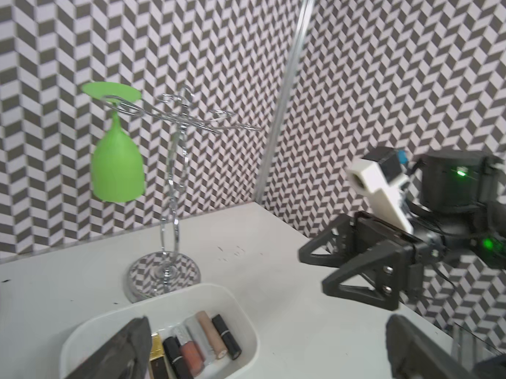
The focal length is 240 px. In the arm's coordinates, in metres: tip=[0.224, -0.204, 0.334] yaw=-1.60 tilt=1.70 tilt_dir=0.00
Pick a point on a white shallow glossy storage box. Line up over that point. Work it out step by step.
White shallow glossy storage box: at (236, 311)
Going straight down, the gripper lands: below the image
Offset right in the image ~ 0.030 m
Offset up in the image ~ 0.268 m
Image right, in the arm's axes = (cos(yaw), sin(yaw)) = (cos(-1.60), sin(-1.60)) = (-0.029, -1.000)
Image up, in the arm's axes = (-sin(yaw), cos(yaw)) = (1.000, -0.029)
Move = offset right * image right + offset up * image up = 0.030 * (-0.029, -1.000) + 0.268 * (1.000, -0.029) = (0.267, -0.038) m
Goal = tip + move = (0.224, -0.204) + (0.267, -0.038) = (0.491, -0.242) m
Distance to move = sqrt(0.267**2 + (-0.038)**2) = 0.270 m
Lined up before moving (within 0.02 m)? 0.270 >= 0.02, so no
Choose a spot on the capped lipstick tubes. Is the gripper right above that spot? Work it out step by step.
Capped lipstick tubes: at (206, 342)
Going straight down, the gripper lands: below the image
Offset right in the image ~ -0.012 m
Offset up in the image ~ 0.233 m
Image right, in the arm's axes = (cos(yaw), sin(yaw)) = (cos(-1.60), sin(-1.60)) = (-0.029, -1.000)
Image up, in the arm's axes = (-sin(yaw), cos(yaw)) = (1.000, -0.029)
Move = offset right * image right + offset up * image up = -0.012 * (-0.029, -1.000) + 0.233 * (1.000, -0.029) = (0.233, 0.005) m
Goal = tip + move = (0.224, -0.204) + (0.233, 0.005) = (0.457, -0.199) m
Distance to move = sqrt(0.233**2 + 0.005**2) = 0.233 m
Lined up (within 0.02 m)? 0.233 >= 0.02, so no
